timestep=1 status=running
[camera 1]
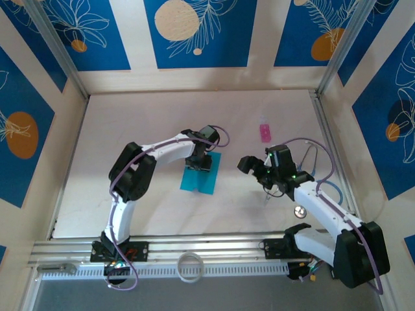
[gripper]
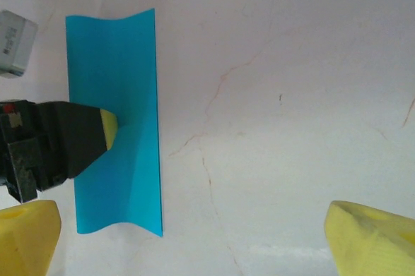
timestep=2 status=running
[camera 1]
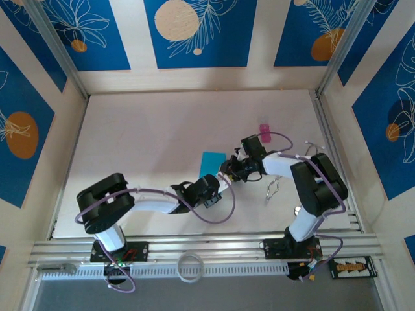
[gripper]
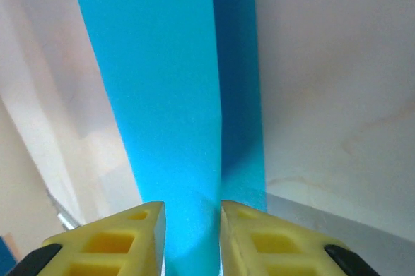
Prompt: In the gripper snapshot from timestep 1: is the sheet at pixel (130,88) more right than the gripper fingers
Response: no

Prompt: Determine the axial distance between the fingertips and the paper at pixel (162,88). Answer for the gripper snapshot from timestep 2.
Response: Estimated 4.4 cm.

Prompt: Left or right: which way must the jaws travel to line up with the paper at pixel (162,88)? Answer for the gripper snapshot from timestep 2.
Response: Left, as far as I can tell.

